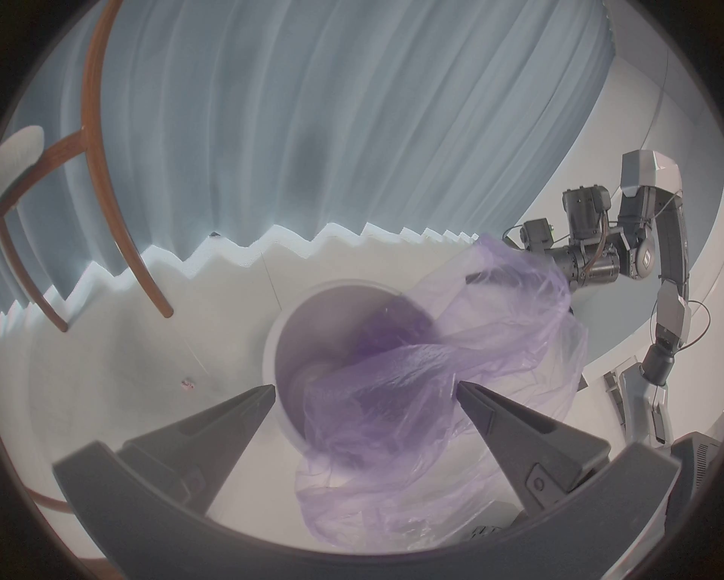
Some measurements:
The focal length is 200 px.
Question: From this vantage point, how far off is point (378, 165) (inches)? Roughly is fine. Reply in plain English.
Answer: From where the picture was taken, point (378, 165) is about 22 in away.

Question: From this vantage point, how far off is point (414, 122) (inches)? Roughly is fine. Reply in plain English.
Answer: From where the picture was taken, point (414, 122) is about 17 in away.

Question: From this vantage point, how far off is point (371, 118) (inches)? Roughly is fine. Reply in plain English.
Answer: From where the picture was taken, point (371, 118) is about 18 in away.

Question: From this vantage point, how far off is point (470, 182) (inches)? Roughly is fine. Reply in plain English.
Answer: From where the picture was taken, point (470, 182) is about 33 in away.

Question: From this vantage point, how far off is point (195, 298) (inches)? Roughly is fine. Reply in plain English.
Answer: From where the picture was taken, point (195, 298) is about 15 in away.

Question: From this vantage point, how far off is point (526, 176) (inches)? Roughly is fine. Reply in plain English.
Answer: From where the picture was taken, point (526, 176) is about 39 in away.

